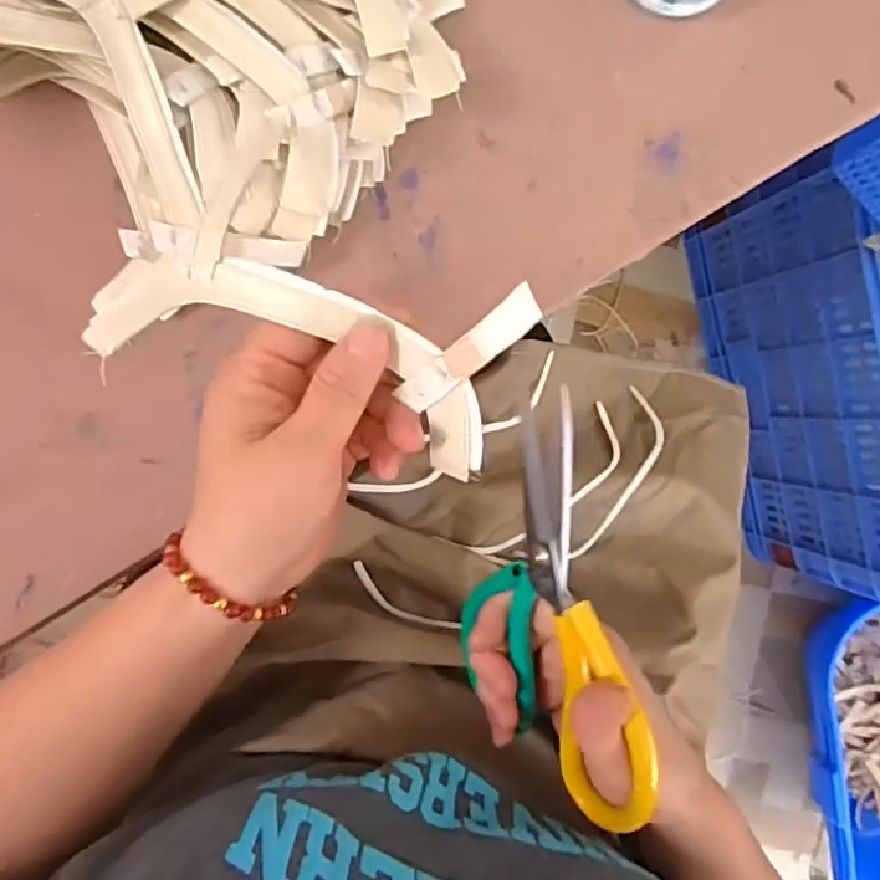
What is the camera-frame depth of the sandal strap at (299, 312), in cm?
26.7
